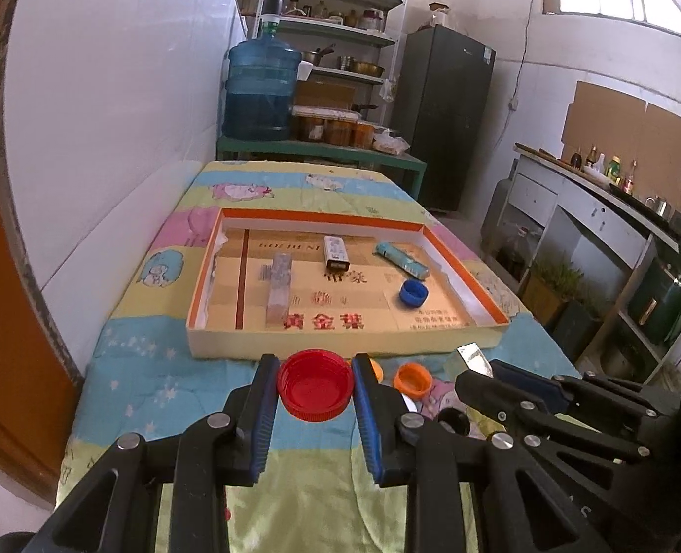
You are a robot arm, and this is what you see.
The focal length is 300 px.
### the depth at the surface at 189,167? Roughly is fine.
About 21 inches

### What distance separates the surface at 129,83 from the surface at 156,305? Roughly is fine.
About 9 inches

### I'd like to know the distance between the surface at 524,329 and the surface at 125,111. Roughly is fine.
About 21 inches

### Straight-line distance, the surface at 471,212 to the surface at 189,167? Roughly is fine.
About 91 inches

